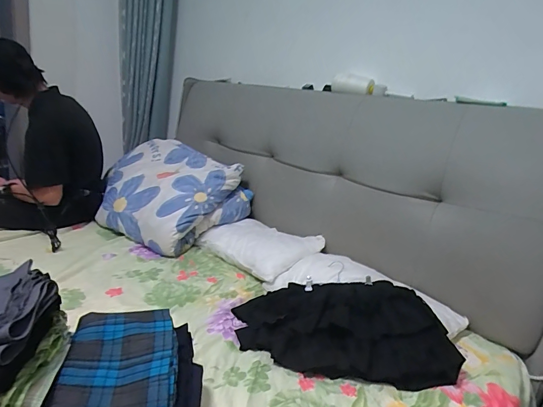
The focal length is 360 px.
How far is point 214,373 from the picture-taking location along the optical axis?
0.796 metres

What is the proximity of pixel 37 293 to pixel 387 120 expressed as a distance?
1.116 metres

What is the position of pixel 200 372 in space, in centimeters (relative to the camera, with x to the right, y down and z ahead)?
(-14.2, 33.8, 71.4)

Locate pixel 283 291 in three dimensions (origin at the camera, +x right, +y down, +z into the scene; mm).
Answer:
(37, 268, 1084)

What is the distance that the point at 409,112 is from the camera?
119.5 cm

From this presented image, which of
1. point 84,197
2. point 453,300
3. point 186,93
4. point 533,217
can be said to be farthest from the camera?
point 186,93

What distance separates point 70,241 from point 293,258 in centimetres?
83.4

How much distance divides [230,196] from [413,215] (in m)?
0.689

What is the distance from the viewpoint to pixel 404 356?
0.836 m

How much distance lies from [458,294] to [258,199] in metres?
0.794

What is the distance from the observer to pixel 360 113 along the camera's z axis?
4.303 ft

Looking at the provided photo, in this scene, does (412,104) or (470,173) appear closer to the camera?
(470,173)

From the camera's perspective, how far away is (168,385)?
1.969 ft

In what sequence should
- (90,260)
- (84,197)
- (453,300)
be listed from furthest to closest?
(84,197), (90,260), (453,300)

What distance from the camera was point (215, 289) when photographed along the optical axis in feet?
3.764

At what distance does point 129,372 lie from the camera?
0.627 meters

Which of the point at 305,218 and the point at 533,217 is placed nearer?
the point at 533,217

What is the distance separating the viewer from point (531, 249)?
96.7 centimetres

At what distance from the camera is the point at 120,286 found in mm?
1100

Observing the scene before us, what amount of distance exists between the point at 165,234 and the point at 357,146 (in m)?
0.754

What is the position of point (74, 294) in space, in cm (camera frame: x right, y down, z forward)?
(-56.1, 25.8, 101.3)

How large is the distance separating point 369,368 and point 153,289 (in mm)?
658

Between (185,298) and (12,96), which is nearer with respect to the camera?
(185,298)
